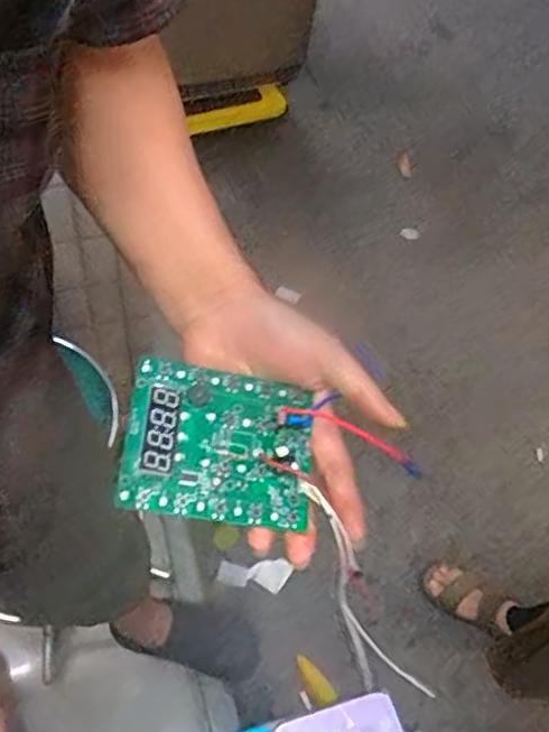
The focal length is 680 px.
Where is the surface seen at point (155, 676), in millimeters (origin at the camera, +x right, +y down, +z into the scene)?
(-223, 575, 1290)

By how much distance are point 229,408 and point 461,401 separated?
5.444 feet

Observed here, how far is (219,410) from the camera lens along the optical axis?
0.422 meters

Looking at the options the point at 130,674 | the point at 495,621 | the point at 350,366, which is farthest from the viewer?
the point at 495,621

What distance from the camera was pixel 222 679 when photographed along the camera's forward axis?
1280 mm

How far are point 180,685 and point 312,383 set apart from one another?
41.13 inches

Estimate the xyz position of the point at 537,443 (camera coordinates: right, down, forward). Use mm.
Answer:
(671, 196, 1786)

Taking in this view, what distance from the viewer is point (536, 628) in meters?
1.399

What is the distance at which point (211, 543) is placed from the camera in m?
1.532

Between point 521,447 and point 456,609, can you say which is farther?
point 521,447

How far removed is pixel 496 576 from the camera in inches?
59.74

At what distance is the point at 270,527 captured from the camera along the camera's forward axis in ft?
1.325

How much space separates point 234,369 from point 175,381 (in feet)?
0.128

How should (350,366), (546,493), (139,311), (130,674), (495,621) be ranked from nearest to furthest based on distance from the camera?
(350,366) < (139,311) < (130,674) < (495,621) < (546,493)

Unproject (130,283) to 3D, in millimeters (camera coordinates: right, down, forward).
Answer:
(-243, -140, 1136)

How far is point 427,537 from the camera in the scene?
162.0cm

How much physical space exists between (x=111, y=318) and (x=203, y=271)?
763mm

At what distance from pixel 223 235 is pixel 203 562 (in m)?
1.195

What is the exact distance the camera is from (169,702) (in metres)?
1.275

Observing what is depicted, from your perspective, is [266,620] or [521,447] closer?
[266,620]

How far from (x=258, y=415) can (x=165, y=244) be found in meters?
0.127

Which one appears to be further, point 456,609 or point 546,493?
point 546,493

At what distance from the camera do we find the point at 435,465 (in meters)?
1.771
